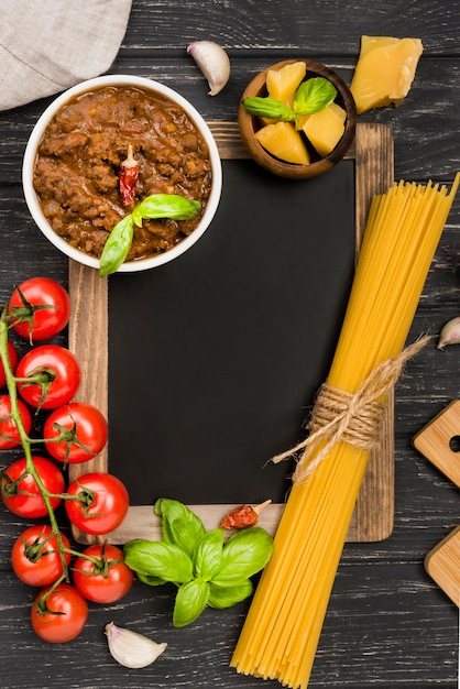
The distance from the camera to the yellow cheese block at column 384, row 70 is 63.2 centimetres.
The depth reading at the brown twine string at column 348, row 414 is 61.5 centimetres.
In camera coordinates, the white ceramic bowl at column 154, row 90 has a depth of 58.1 centimetres.
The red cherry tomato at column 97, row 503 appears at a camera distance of 59.6 centimetres.
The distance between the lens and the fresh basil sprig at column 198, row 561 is 61.2 centimetres.
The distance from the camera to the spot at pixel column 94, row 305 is 62.2 centimetres.
